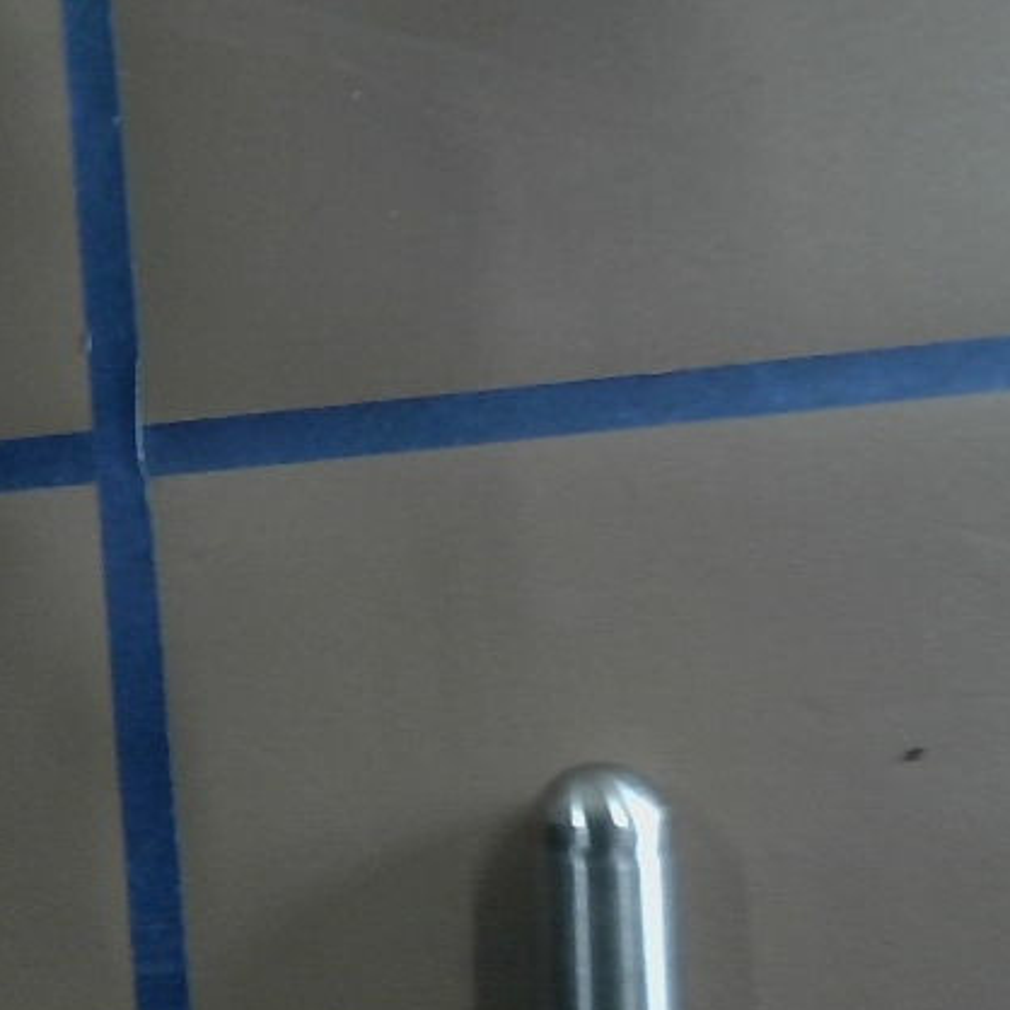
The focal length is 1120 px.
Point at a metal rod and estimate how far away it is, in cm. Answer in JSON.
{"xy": [607, 822], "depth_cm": 17.9}
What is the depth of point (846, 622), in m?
0.198
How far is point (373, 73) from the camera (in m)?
0.208
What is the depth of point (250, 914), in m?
0.199
